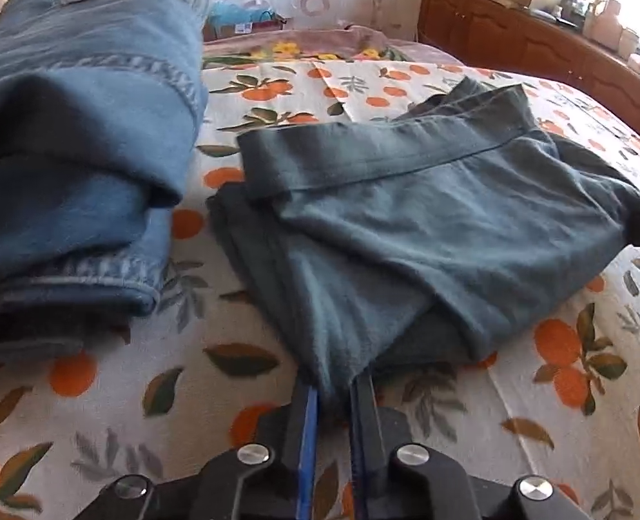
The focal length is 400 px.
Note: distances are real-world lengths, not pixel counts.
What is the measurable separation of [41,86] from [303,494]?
112 mm

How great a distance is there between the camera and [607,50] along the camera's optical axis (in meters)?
1.17

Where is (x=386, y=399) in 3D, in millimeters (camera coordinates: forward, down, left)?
(129, 48, -23)

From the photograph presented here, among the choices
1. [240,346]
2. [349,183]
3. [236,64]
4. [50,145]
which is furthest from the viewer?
[236,64]

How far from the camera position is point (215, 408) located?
123 mm

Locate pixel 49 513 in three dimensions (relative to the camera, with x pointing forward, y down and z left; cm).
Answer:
(8.7, 8.0, 8.9)

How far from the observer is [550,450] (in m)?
0.12

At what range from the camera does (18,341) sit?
0.10 metres

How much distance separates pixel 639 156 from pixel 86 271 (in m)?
0.48

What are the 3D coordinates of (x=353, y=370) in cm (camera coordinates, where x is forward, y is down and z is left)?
(11.6, 3.3, -1.0)

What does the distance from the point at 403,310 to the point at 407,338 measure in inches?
0.41

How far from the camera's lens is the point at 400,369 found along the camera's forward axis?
13.8 cm

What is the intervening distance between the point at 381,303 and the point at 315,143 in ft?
0.25

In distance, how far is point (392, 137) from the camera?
0.586 ft

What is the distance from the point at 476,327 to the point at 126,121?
12.9cm

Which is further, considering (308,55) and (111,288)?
(308,55)

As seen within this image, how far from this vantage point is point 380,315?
0.13m

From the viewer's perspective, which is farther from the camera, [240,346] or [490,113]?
[490,113]

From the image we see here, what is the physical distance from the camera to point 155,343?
0.449 ft

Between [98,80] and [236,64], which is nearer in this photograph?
[98,80]

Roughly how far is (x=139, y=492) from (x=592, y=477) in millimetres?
150

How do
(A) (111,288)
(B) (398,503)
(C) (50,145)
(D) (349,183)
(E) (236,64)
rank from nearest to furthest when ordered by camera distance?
(B) (398,503), (C) (50,145), (A) (111,288), (D) (349,183), (E) (236,64)

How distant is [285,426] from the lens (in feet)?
0.30
